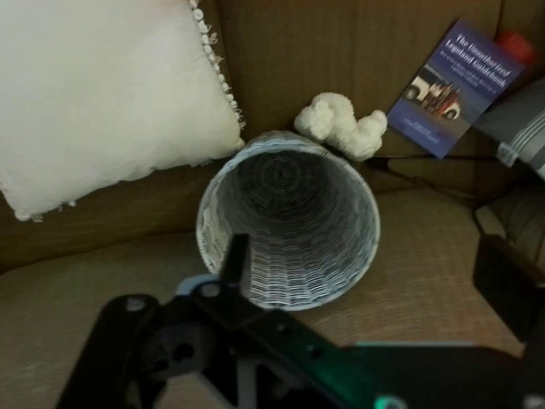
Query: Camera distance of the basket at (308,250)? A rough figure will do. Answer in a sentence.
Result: It's 807mm away.
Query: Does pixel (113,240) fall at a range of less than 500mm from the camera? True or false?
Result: False.
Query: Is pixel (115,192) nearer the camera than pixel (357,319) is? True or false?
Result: False.
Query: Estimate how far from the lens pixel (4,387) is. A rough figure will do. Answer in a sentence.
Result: Its depth is about 673mm.
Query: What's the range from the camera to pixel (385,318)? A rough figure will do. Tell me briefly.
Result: Estimated at 706mm.
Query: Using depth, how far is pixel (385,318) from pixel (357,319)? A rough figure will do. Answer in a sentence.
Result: That's roughly 46mm.
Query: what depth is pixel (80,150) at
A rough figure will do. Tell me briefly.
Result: Estimated at 662mm.
